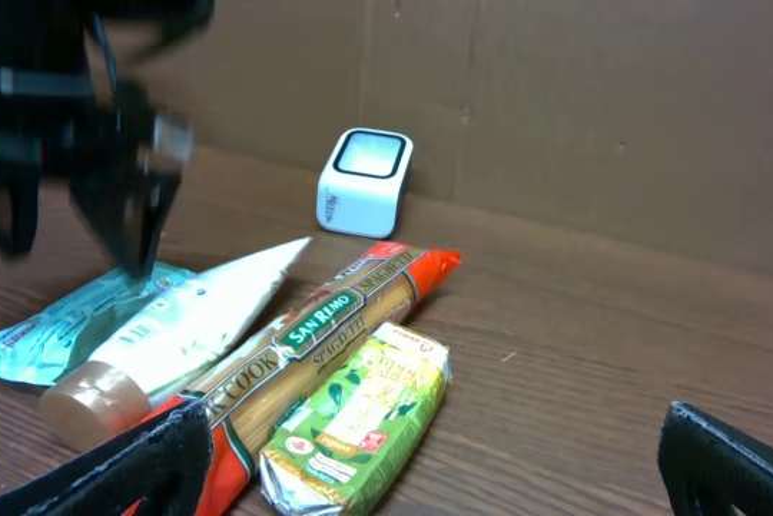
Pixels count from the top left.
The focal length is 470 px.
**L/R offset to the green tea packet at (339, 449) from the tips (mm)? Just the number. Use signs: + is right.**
-50

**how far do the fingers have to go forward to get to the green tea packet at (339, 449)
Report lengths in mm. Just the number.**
110

